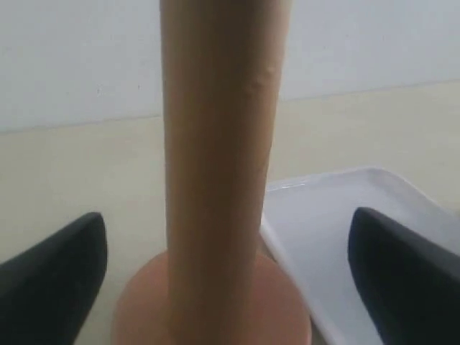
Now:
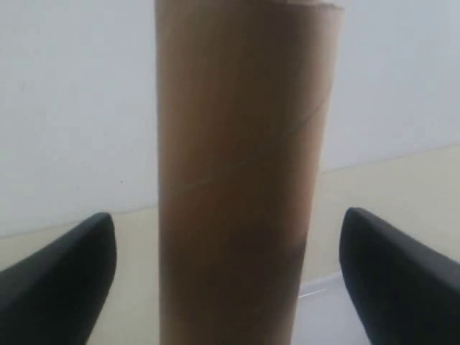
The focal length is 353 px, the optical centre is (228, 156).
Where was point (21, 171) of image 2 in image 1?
[47, 69]
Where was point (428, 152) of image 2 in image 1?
[448, 81]
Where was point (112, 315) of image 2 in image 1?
[131, 192]
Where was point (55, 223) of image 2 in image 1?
[80, 122]
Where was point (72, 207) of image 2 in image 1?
[95, 108]
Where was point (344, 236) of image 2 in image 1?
on the gripper
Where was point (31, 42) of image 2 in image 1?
out of view
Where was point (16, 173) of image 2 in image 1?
[43, 70]
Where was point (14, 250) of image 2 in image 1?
[45, 141]
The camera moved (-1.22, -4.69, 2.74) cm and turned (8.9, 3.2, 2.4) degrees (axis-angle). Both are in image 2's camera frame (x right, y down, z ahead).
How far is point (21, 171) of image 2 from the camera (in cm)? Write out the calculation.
Match in image 1: (47, 69)
Lens distortion: small
With the camera's turn undone = (47, 69) rotated by (-8.9, -3.2, -2.4) degrees = (24, 132)
Disparity in y = 132 - 171 = -39 px
Pixels from centre = 132 - 156 = -24 px
Depth = (focal length × move down - pixels from centre × move ahead) / disparity = (353 × (-4.69) - (-24) × 2.74) / (-39) = (-1655.57 - (-65.76)) / (-39) = -1589.81 / (-39) = 40.8 cm
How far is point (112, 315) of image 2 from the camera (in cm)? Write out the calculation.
Match in image 1: (131, 192)
Lens distortion: small
With the camera's turn undone = (131, 192) rotated by (-8.9, -3.2, -2.4) degrees = (109, 255)
Disparity in y = 255 - 315 = -60 px
Pixels from centre = 255 - 156 = 99 px
Depth = (focal length × move down - pixels from centre × move ahead) / disparity = (353 × (-4.69) - 99 × 2.74) / (-60) = (-1655.57 - 271.26) / (-60) = -1926.83 / (-60) = 32.1 cm
